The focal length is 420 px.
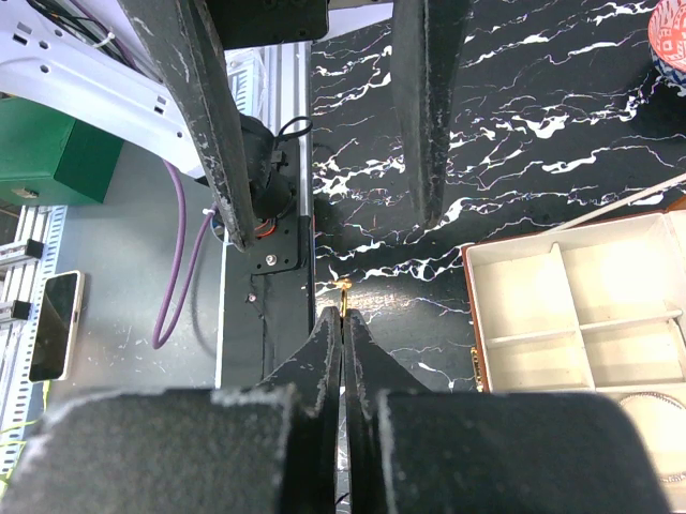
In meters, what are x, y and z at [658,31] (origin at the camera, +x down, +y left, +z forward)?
(-0.225, -0.305, 0.407)

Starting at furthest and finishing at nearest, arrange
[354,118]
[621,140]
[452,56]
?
[354,118]
[621,140]
[452,56]

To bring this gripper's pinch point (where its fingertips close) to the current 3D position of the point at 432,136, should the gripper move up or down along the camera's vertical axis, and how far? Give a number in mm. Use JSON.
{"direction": "up", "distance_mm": 54}

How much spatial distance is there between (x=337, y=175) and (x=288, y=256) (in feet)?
0.409

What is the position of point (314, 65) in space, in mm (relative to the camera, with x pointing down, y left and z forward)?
(-292, 49, 623)

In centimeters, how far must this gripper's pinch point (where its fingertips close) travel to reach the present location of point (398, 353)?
31.9

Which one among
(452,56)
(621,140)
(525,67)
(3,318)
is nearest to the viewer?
(452,56)

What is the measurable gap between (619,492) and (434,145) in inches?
3.90

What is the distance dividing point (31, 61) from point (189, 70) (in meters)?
0.317

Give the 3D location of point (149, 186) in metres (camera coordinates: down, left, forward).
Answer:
(-0.119, 0.316, 0.667)

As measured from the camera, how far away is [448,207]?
483mm

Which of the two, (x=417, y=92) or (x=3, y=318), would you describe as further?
(x=3, y=318)

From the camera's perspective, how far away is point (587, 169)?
17.32 inches

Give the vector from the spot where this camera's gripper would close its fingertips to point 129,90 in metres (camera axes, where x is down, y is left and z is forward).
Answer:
(-0.169, 0.189, 0.215)

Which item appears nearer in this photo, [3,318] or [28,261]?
[3,318]

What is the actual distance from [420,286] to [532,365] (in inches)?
5.40

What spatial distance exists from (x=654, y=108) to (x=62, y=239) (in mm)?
857

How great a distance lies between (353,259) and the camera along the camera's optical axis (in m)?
0.506

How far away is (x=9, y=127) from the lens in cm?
69.0

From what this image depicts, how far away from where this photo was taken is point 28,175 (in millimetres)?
633

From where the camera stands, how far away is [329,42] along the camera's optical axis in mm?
627

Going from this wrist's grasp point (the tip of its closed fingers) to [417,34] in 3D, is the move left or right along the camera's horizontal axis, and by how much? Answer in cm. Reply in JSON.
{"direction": "right", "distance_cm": 1.9}

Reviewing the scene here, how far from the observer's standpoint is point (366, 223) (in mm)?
514

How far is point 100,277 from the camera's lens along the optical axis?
2.113 feet

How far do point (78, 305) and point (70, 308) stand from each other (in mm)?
13

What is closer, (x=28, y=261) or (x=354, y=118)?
(x=354, y=118)

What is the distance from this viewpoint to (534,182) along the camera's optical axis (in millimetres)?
456
